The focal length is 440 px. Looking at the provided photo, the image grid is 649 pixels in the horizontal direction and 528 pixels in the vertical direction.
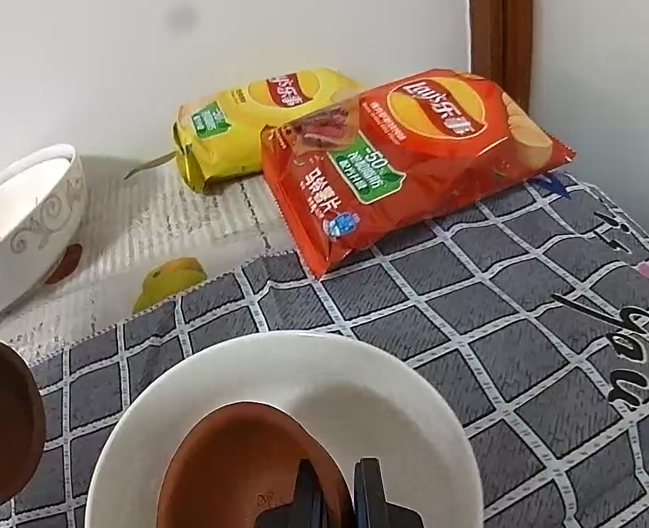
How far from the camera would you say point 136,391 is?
210 mm

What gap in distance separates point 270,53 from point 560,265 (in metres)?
0.346

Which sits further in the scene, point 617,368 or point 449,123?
point 449,123

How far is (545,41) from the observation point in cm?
40.6

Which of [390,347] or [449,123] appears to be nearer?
[390,347]

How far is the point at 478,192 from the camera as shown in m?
0.267

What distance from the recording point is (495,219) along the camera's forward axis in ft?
0.909

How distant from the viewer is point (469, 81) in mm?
281

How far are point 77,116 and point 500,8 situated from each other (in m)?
0.460

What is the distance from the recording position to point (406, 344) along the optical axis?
204mm

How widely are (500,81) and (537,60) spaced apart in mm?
59

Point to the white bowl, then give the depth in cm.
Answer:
(402, 402), 13.5 cm

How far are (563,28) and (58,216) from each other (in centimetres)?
49.7

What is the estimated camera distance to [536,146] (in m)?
0.267

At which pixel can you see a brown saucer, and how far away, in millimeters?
(244, 488), 113 millimeters

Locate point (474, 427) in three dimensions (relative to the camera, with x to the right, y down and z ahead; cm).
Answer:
(6.4, 6.7, 16.9)

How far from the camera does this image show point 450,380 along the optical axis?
0.186m

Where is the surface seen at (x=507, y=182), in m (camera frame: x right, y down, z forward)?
(0.117, -0.058, 0.270)
